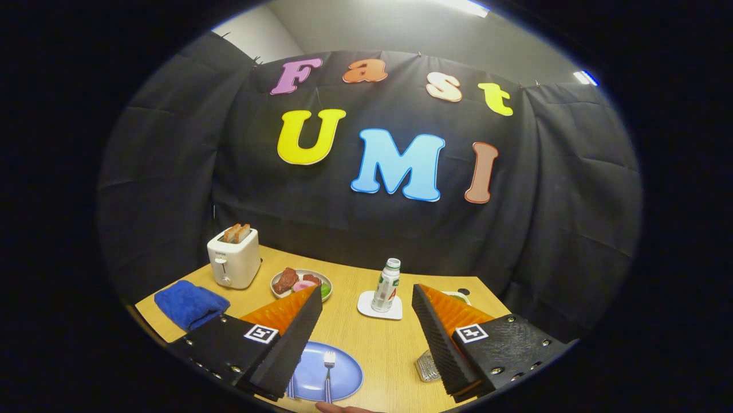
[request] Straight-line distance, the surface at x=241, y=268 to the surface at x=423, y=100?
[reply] 74.3 cm
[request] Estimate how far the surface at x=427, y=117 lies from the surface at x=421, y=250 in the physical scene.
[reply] Close to 47.9 cm.
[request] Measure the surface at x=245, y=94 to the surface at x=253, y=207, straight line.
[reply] 58.5 cm or so.
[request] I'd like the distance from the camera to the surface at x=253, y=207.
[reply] The camera is 58.7 cm from the surface at x=253, y=207.
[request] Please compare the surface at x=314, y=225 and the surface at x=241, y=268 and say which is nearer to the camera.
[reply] Looks like the surface at x=241, y=268.
